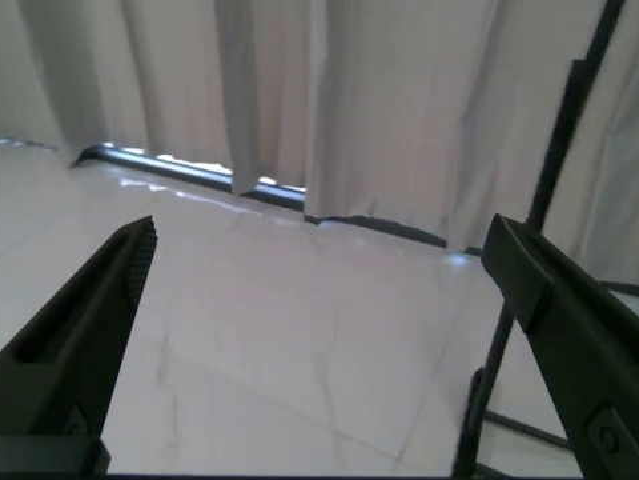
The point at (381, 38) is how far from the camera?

The camera is 4.7 ft from the point at (381, 38).

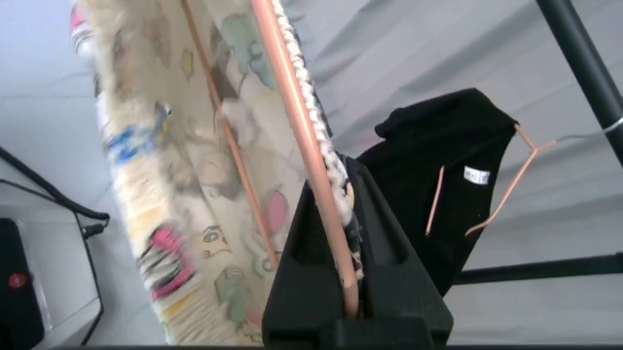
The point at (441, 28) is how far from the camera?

The camera is 3.9 ft from the point at (441, 28).

